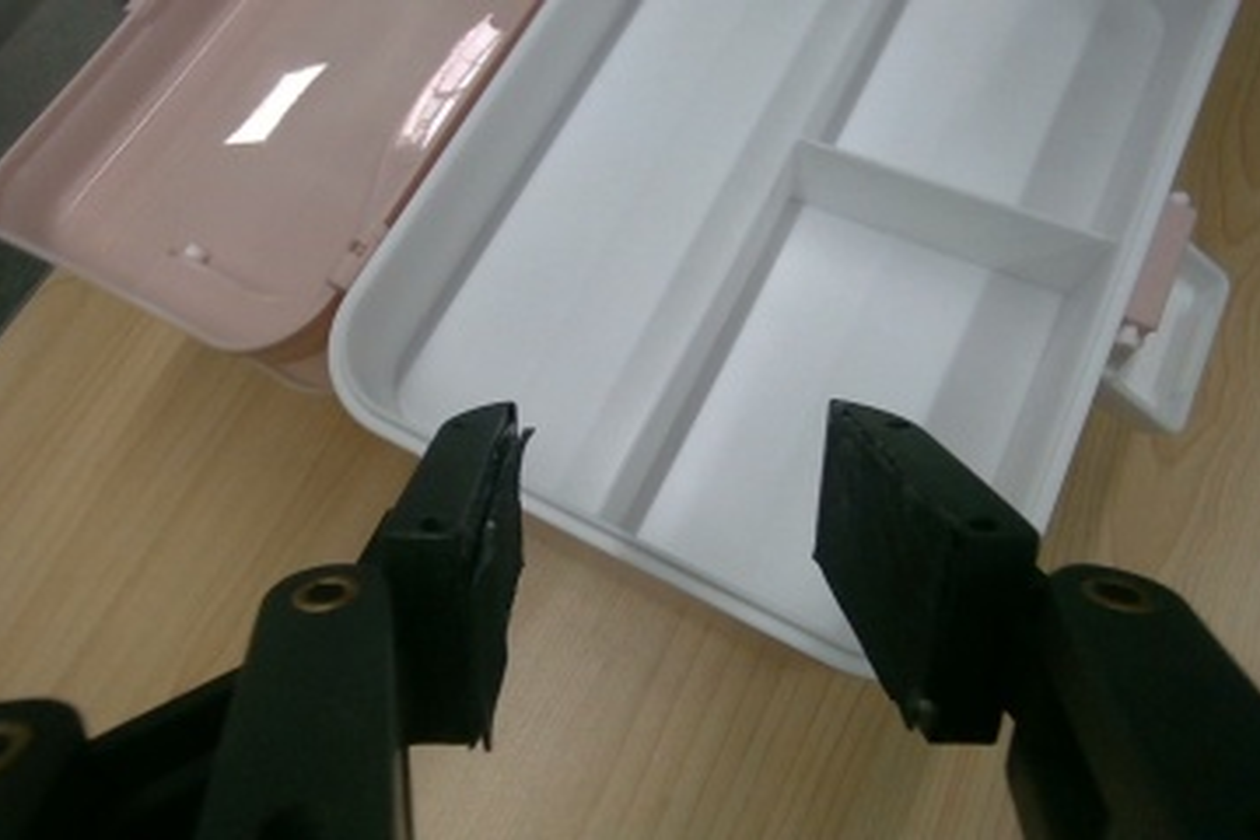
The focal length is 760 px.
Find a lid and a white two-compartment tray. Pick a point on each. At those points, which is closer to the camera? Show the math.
Lid: pixel (208, 180), depth: about 26.1 cm
White two-compartment tray: pixel (775, 204), depth: about 21.0 cm
Depths: 21.0 < 26.1
Closer to the camera: white two-compartment tray
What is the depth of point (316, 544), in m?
0.301
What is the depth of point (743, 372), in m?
0.197
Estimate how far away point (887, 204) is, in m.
0.199
